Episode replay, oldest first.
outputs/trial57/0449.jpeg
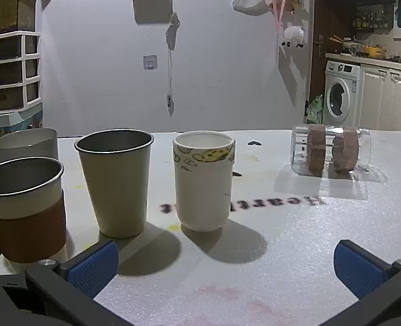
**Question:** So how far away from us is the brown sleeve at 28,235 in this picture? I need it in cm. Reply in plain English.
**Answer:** Judging by eye, the brown sleeve at 28,235 is 22.4 cm from the camera.

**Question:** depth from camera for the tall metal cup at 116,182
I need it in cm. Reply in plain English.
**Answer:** From the viewpoint of this photo, the tall metal cup at 116,182 is 30.3 cm away.

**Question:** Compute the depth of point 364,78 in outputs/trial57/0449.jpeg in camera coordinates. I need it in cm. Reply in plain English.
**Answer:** From the lens, point 364,78 in outputs/trial57/0449.jpeg is about 242.5 cm away.

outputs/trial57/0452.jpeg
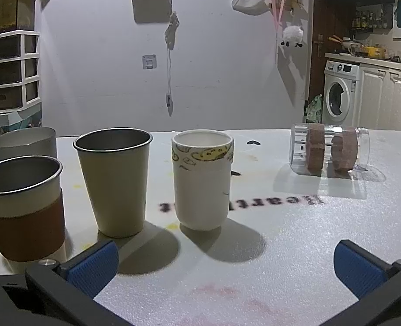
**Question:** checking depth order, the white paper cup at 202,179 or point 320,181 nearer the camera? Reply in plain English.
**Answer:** Checking the white paper cup at 202,179 against point 320,181, the one with less depth is the white paper cup at 202,179.

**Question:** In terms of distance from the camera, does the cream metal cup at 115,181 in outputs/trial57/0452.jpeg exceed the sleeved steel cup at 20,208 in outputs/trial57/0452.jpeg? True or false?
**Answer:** true

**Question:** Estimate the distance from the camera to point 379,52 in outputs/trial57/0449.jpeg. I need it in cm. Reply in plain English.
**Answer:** Judging by eye, point 379,52 in outputs/trial57/0449.jpeg is 252.7 cm from the camera.

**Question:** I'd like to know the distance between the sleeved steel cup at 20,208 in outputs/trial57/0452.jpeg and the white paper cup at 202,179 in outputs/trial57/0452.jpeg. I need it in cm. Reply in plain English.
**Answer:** Measured point to point, the sleeved steel cup at 20,208 in outputs/trial57/0452.jpeg and the white paper cup at 202,179 in outputs/trial57/0452.jpeg are 16.9 cm apart.

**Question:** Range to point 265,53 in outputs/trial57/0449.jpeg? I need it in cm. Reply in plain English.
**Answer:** Point 265,53 in outputs/trial57/0449.jpeg lies at roughly 122.6 cm from the camera.

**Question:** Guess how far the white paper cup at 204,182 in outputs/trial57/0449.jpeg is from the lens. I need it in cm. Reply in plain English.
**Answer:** The depth of the white paper cup at 204,182 in outputs/trial57/0449.jpeg is 31.5 cm.

